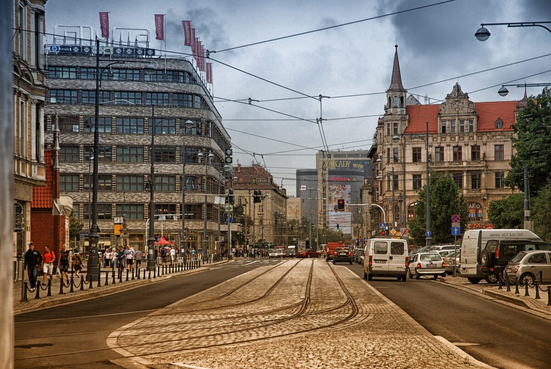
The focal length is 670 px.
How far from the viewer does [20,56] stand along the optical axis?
101 feet

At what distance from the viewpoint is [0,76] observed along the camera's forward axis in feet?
6.52

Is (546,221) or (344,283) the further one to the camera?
(546,221)

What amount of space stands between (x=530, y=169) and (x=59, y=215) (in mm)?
35550

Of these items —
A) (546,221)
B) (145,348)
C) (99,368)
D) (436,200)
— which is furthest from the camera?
(436,200)

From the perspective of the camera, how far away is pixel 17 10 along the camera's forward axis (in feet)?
99.3

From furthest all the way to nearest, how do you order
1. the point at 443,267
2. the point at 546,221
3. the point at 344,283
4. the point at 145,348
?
the point at 546,221 > the point at 443,267 > the point at 344,283 > the point at 145,348

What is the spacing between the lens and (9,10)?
6.84ft

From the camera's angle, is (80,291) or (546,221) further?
(546,221)

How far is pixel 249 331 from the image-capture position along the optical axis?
12297 mm

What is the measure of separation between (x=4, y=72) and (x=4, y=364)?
89cm

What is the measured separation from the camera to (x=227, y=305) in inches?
727

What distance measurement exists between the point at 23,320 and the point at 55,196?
25294 millimetres

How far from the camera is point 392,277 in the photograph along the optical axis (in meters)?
37.4

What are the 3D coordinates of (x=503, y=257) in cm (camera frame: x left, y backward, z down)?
(-971, -2872, 310)

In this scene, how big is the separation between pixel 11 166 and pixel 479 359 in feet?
27.0

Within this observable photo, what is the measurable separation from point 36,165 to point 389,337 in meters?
25.9

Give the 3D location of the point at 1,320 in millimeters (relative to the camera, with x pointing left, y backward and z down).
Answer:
(835, -2051, 416)

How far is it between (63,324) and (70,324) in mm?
223

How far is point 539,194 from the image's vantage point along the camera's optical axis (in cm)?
4875

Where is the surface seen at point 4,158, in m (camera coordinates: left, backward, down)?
(0.80, -1.99, -0.08)

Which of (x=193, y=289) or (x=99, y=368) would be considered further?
(x=193, y=289)

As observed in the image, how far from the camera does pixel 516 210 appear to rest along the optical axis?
6116 centimetres
